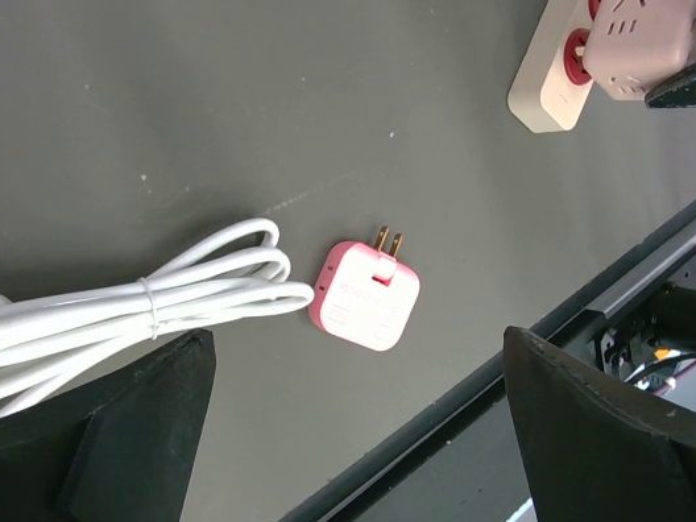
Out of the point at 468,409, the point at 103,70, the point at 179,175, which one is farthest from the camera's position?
the point at 468,409

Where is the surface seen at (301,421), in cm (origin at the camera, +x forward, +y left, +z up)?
(32.0, 2.9, -10.0)

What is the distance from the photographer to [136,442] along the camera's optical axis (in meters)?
0.098

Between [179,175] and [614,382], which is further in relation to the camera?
[179,175]

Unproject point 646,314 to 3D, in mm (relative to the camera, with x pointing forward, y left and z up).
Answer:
(496, -292, -52)

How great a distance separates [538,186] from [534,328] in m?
0.121

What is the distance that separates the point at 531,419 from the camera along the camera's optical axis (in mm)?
122

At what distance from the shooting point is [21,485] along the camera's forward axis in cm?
6.5

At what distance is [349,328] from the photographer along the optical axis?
30.7 centimetres

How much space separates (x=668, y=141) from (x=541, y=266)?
204 millimetres

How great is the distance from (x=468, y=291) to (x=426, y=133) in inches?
4.75

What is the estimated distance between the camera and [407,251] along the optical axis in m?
0.342

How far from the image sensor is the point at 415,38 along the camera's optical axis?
0.316 meters

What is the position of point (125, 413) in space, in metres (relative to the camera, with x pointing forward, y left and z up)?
(0.094, 0.041, -0.028)

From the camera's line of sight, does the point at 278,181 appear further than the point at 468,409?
No

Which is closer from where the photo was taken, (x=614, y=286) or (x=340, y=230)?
(x=340, y=230)

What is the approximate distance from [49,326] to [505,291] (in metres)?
0.313

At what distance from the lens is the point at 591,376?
0.103 meters

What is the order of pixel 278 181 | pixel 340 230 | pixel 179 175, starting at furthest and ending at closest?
pixel 340 230, pixel 278 181, pixel 179 175

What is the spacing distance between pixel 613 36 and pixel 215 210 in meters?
0.250

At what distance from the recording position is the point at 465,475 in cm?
40.9

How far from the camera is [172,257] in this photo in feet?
0.857

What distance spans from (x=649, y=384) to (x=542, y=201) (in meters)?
0.276
